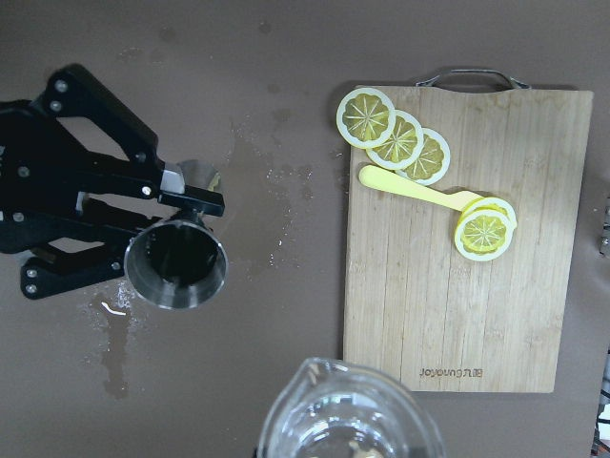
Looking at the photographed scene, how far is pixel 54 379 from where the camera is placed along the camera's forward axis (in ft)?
1.67

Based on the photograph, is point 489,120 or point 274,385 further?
point 274,385

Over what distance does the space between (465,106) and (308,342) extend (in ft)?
0.99

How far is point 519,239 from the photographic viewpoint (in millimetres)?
464

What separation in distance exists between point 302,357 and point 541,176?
0.32m

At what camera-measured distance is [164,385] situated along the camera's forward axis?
1.674 feet

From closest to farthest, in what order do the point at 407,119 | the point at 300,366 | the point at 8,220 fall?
the point at 8,220
the point at 407,119
the point at 300,366

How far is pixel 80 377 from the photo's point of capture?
0.51 metres

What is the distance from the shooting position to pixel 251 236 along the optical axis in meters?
0.48

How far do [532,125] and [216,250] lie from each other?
36.8cm

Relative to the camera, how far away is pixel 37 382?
508 mm

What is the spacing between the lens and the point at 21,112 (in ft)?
0.69

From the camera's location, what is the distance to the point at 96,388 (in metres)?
0.51

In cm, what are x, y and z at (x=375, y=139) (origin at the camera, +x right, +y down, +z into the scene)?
(6.8, -8.7, 43.5)

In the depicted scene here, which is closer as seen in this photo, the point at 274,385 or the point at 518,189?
the point at 518,189

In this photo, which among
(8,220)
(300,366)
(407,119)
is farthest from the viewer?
(300,366)

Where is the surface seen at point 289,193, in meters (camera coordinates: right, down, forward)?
(-0.018, -0.037, 0.472)

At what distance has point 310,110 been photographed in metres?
0.46

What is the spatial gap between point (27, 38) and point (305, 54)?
0.28 metres

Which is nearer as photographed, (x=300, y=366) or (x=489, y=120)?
(x=489, y=120)

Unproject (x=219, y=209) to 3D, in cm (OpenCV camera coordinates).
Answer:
(-5.0, -1.0, 25.5)

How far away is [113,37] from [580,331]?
592mm

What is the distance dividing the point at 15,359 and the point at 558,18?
0.69 meters
